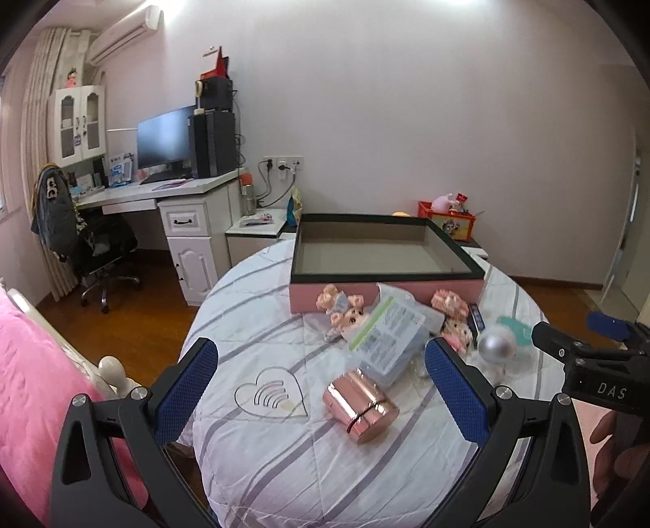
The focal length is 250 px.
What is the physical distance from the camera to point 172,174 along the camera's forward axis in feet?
4.40

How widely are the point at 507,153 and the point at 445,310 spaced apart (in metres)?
1.66

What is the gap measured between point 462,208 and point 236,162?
1.45m

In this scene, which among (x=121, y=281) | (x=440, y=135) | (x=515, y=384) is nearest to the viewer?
(x=515, y=384)

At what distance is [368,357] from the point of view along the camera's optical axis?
0.719 ft

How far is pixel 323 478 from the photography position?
0.14 meters

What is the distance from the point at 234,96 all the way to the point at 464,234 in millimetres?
1662

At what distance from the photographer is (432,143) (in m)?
1.28

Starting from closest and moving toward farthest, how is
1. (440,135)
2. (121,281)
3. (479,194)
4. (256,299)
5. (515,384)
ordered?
(515,384) < (256,299) < (440,135) < (479,194) < (121,281)

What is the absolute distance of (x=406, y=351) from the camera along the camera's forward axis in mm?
217

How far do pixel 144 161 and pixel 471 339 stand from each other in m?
1.98

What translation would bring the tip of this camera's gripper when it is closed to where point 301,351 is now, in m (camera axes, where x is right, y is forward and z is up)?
(-0.019, 0.134, -0.058)

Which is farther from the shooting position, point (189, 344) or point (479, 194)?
point (479, 194)

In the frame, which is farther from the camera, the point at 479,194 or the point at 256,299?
the point at 479,194

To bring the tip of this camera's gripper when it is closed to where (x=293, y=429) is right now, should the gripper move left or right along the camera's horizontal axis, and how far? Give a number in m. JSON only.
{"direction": "left", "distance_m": 0.022}

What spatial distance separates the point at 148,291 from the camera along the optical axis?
1.50 meters

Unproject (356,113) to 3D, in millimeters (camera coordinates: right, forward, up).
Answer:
(219, 1257, 901)

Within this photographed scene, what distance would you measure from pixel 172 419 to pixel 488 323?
1.233ft

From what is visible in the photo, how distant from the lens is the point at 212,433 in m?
0.17

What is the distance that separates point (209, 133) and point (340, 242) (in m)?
1.06

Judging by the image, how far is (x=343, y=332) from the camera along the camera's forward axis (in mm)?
277

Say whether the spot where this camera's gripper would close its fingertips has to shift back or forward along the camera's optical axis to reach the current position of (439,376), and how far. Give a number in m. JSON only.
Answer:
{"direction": "back", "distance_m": 0.042}

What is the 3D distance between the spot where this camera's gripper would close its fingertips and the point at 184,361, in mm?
71

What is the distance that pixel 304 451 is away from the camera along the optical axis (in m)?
0.17

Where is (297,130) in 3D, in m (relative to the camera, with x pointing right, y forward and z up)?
(-0.129, 1.345, 0.820)

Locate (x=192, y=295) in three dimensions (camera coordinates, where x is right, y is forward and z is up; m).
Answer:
(-0.757, 1.362, -0.168)

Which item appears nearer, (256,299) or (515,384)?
(515,384)
